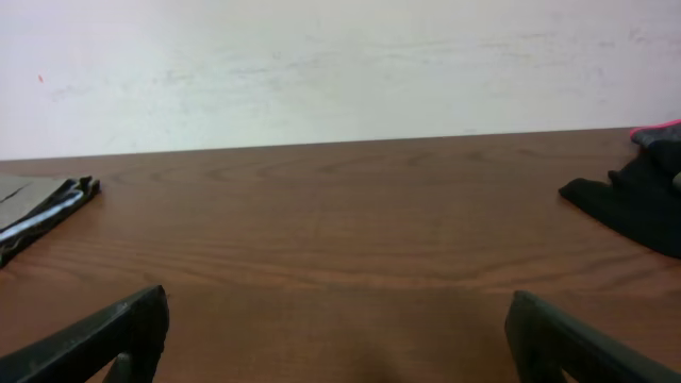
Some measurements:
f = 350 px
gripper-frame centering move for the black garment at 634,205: right 0.309 metres / down 0.092 metres
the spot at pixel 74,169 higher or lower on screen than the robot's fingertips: higher
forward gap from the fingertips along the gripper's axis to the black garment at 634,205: 0.249 metres
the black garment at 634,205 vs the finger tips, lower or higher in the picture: higher
